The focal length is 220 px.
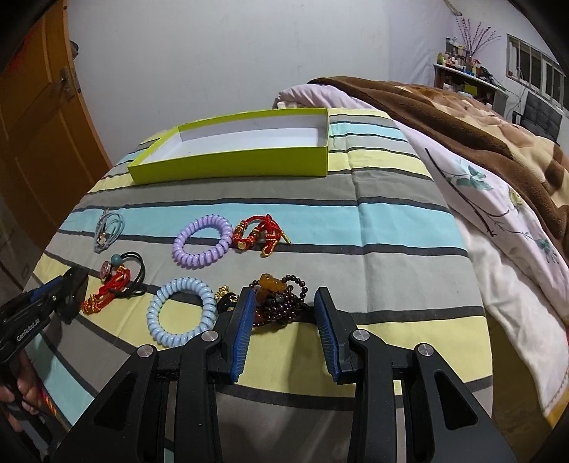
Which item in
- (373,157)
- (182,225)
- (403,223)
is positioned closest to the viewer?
(403,223)

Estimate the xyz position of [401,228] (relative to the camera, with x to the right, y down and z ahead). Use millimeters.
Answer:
(95, -9, 156)

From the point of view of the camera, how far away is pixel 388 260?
0.141m

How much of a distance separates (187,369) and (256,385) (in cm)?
5.8

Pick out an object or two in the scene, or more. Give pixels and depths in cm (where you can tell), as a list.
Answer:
- brown blanket (444, 114): 39.7 cm
- purple coil tie (202, 242)
- floral sheet (498, 221)
- amber charm (280, 303): 11.4 cm
- light blue coil hair tie (181, 313)

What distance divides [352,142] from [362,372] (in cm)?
26.9

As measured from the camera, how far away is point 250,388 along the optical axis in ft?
0.324

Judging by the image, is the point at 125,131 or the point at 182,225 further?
the point at 125,131

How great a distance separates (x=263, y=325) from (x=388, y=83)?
34.96 inches

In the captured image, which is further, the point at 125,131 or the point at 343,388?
the point at 125,131

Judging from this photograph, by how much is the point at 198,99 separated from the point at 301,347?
4.453 ft

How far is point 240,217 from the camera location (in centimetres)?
18.9

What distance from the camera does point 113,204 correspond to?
0.248 metres

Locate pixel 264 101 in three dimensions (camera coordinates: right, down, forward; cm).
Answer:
(-11.4, -86.2, 117.4)

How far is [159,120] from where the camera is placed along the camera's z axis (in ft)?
3.292

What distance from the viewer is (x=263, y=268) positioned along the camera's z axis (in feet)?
0.499

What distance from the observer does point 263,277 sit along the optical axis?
0.122 meters

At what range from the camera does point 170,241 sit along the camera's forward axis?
181 mm
